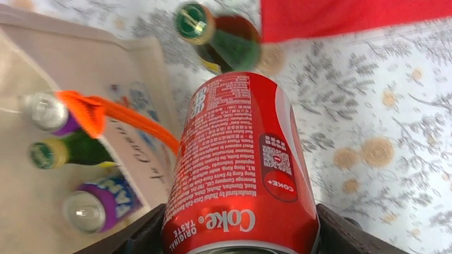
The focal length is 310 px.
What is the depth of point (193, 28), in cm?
22.4
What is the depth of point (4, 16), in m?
0.19
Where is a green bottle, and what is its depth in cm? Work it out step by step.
Position in the image: (76, 149)
Edges: (70, 134), (71, 163)
Apparent span = √((71 - 70)² + (163 - 134)²) = 29 px
True span ≈ 2.9 cm
Depth = focal length × true span / apparent span = 310 × 2.9 / 29 = 31.0 cm
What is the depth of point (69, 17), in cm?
43.4
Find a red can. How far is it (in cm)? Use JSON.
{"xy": [241, 230], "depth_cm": 10.0}
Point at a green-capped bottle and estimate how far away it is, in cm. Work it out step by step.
Position in the image: (226, 40)
Edges: (208, 69), (223, 14)
Apparent span = √((223 - 208)² + (69 - 14)²) = 57 px
True span ≈ 5.3 cm
Depth = focal length × true span / apparent span = 310 × 5.3 / 57 = 28.8 cm
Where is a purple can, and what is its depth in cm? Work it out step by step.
Position in the image: (102, 202)
Edges: (84, 183), (114, 225)
Apparent span = √((114 - 84)² + (225 - 183)²) = 52 px
True span ≈ 6.1 cm
Depth = focal length × true span / apparent span = 310 × 6.1 / 52 = 36.4 cm
